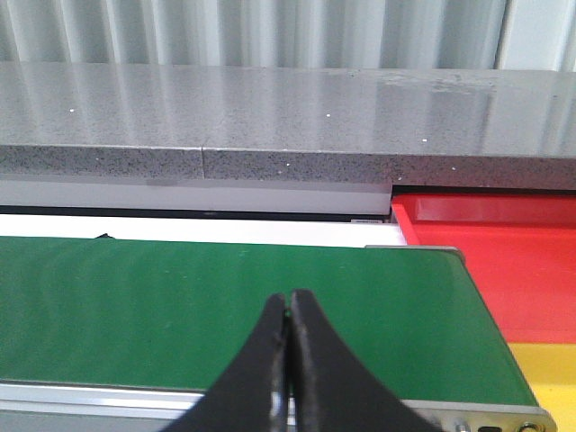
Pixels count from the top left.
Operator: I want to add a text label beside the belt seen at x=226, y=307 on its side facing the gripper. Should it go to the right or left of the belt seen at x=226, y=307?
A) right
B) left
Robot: A
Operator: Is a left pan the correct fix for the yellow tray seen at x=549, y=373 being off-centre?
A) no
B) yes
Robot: A
